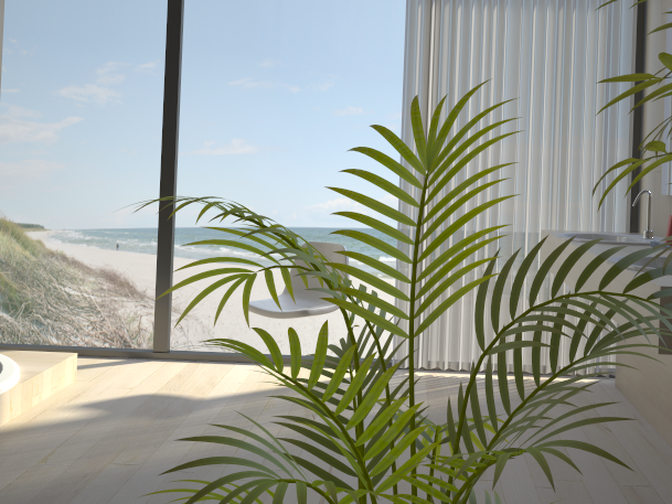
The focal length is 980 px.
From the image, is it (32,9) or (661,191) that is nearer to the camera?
(661,191)

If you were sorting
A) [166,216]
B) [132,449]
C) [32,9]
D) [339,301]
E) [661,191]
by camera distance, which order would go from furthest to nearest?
1. [32,9]
2. [166,216]
3. [661,191]
4. [132,449]
5. [339,301]

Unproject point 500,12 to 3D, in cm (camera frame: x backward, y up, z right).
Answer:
(-492, 123, 85)

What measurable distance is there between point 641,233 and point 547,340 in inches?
28.6

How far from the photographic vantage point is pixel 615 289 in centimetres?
307

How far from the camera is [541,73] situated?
16.1ft

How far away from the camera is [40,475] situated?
133 inches

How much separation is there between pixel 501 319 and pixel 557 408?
72 centimetres

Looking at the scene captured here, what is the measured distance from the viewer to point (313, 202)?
1548 cm

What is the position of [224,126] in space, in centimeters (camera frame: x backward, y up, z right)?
(-1531, 197, -174)

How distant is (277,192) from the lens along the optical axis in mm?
15460

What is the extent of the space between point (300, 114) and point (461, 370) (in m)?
10.6

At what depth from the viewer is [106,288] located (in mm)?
15158

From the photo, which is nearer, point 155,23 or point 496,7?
point 496,7

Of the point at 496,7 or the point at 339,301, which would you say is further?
the point at 496,7

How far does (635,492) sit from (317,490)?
2267 mm

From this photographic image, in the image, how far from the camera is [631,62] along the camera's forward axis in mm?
4850

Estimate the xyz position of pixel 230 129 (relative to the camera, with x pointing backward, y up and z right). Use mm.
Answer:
(-15315, 1921, -1655)

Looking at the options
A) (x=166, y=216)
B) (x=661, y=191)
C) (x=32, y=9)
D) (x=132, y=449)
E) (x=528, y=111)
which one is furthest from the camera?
(x=32, y=9)

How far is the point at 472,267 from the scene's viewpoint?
1.38m

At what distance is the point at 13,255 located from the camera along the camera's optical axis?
14587 mm

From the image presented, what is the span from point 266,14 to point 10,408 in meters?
12.0

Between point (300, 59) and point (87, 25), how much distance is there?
3239 millimetres
